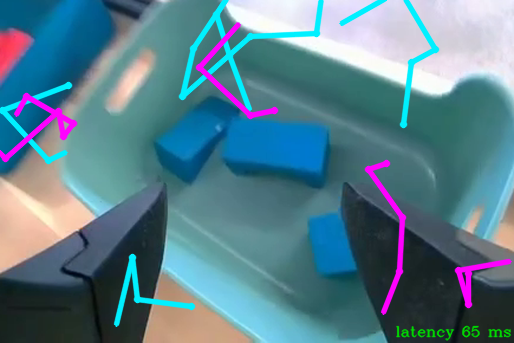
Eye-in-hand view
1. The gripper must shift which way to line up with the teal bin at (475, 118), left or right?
Right.
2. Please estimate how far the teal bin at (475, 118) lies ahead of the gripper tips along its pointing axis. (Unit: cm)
7.4cm.
